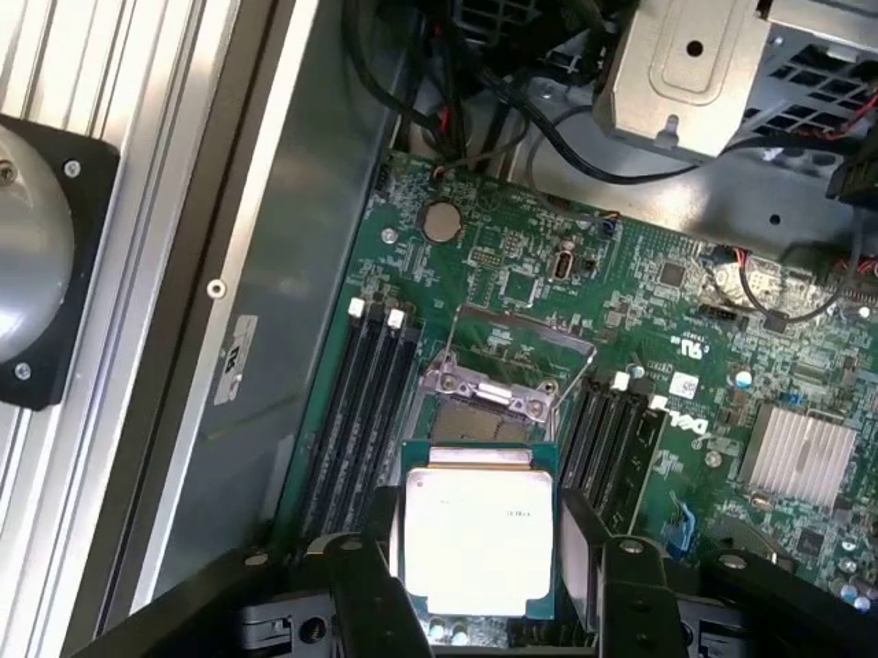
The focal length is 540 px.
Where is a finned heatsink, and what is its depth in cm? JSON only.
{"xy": [800, 451], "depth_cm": 26.9}
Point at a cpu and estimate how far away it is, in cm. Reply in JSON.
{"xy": [478, 539], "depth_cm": 13.7}
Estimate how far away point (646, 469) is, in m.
0.253
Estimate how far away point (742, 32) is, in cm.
19.5
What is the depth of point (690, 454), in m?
0.282
